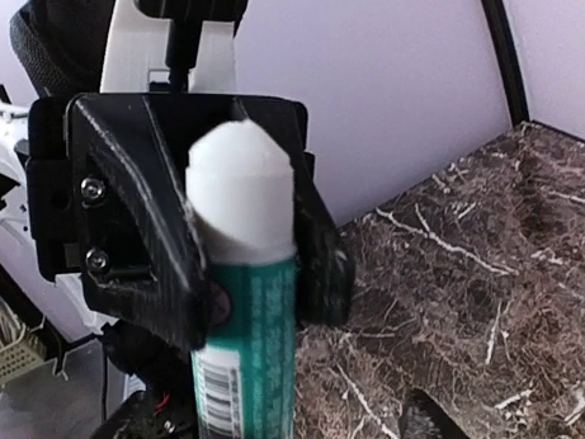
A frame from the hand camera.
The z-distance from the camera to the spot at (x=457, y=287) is five hundred thirteen millimetres.
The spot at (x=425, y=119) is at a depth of seven hundred forty-one millimetres.
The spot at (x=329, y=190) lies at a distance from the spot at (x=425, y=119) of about two hundred seventeen millimetres.
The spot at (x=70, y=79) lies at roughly one hundred seventy-nine millimetres from the camera.
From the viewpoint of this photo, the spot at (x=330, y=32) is six hundred thirty-five millimetres away.
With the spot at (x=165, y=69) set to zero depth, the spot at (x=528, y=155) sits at five hundred eleven millimetres.
